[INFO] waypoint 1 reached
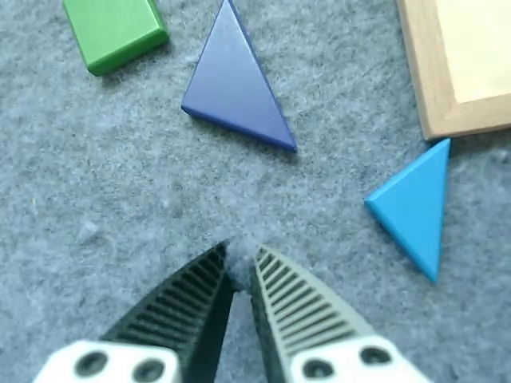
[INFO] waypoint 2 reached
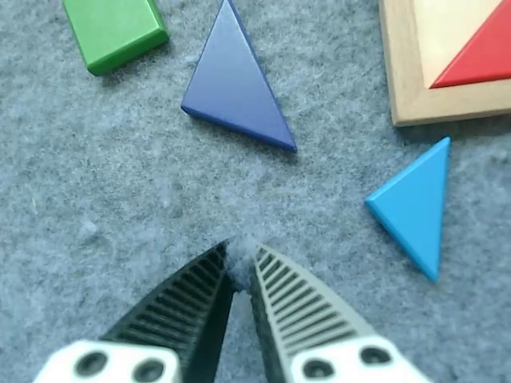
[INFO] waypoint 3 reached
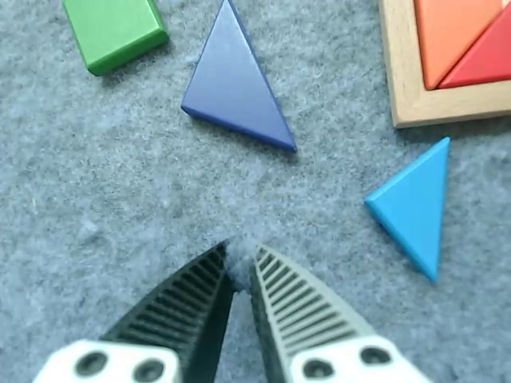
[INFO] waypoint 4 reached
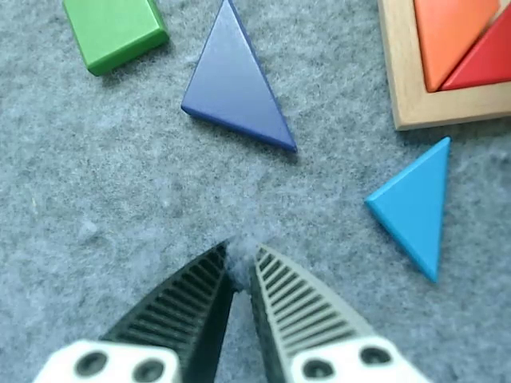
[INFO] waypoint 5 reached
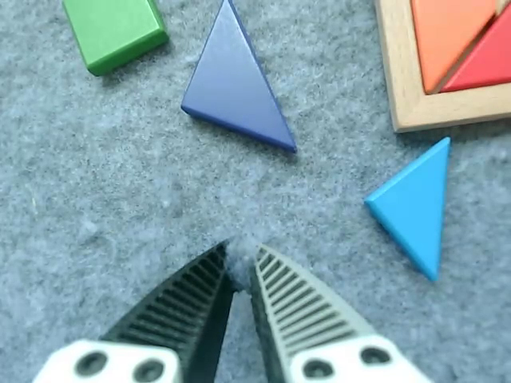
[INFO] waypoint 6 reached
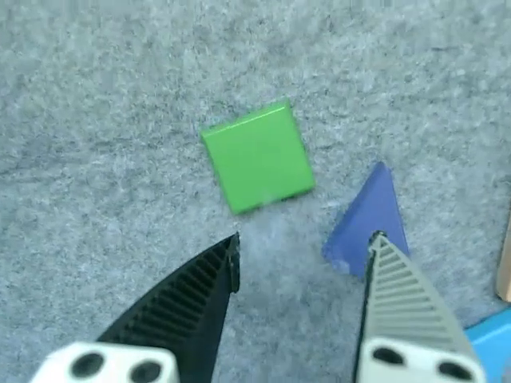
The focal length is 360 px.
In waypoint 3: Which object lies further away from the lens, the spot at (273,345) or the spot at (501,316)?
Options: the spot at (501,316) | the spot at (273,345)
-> the spot at (501,316)
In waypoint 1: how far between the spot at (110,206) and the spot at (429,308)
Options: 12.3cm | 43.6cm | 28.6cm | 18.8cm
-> 12.3cm
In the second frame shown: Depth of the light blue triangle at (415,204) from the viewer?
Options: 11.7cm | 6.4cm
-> 11.7cm
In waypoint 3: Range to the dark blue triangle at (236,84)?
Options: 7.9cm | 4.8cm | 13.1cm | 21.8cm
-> 13.1cm
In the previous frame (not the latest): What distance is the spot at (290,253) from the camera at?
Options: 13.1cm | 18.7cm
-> 13.1cm
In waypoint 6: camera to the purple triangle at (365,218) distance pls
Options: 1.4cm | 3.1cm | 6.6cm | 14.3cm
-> 14.3cm
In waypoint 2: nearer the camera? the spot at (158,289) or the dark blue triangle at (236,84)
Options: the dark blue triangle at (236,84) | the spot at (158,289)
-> the spot at (158,289)
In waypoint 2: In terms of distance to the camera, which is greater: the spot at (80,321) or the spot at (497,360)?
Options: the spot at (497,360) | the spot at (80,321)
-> the spot at (80,321)
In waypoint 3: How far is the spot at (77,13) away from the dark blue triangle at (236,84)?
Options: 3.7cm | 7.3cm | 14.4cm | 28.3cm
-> 7.3cm
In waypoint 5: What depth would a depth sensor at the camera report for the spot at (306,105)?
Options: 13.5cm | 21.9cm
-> 13.5cm
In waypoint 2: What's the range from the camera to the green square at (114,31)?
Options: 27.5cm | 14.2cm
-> 14.2cm
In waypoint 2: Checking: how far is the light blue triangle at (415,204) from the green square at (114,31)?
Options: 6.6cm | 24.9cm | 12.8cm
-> 12.8cm
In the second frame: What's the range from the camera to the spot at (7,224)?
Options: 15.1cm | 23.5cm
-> 15.1cm
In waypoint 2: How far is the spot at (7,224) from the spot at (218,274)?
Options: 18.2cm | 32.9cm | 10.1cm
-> 10.1cm
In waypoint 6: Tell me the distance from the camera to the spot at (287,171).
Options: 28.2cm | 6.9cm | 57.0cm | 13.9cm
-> 13.9cm
